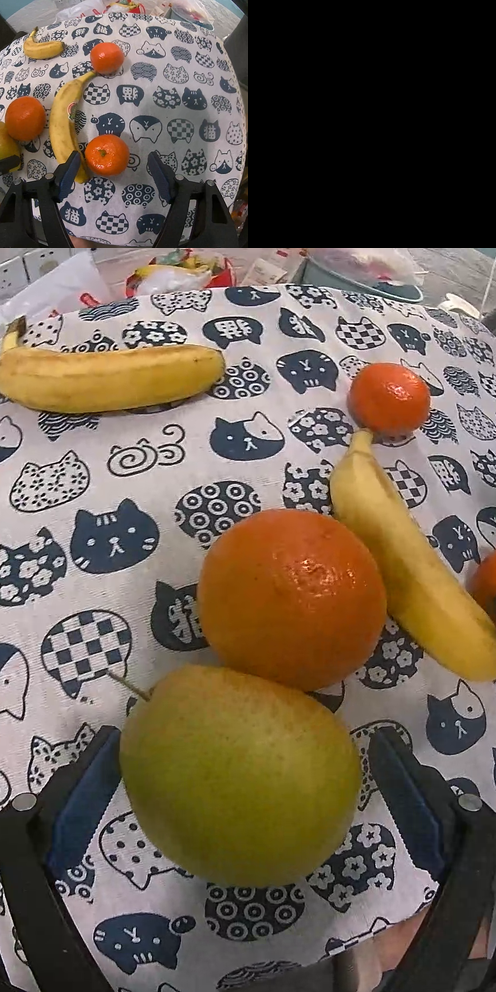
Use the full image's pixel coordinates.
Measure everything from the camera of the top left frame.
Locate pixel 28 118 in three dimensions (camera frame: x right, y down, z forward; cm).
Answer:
(-11.6, -0.6, 10.9)

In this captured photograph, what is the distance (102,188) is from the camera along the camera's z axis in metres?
0.13

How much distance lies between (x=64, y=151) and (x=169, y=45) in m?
0.23

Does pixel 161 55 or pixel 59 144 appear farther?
pixel 161 55

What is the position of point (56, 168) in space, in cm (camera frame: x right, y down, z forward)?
(-5.2, 3.6, 7.7)

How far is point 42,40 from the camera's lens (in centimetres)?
17.2

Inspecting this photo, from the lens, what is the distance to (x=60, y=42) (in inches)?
6.03

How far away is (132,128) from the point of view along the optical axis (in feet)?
0.49

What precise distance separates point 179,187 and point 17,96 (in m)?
0.29

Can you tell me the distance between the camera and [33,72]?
0.17m

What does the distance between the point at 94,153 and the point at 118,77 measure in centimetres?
11.4

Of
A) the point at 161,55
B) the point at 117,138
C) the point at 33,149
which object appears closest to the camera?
the point at 117,138

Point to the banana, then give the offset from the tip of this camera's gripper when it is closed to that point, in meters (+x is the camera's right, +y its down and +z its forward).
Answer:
(62, 122), offset (-0.061, -0.038, -0.004)

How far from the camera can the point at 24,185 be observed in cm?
5.4

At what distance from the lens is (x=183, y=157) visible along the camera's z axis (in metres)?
0.14

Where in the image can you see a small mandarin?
(106, 154)

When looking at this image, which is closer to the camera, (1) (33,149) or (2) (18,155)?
(2) (18,155)

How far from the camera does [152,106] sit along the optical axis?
154 millimetres

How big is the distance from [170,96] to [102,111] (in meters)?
0.10
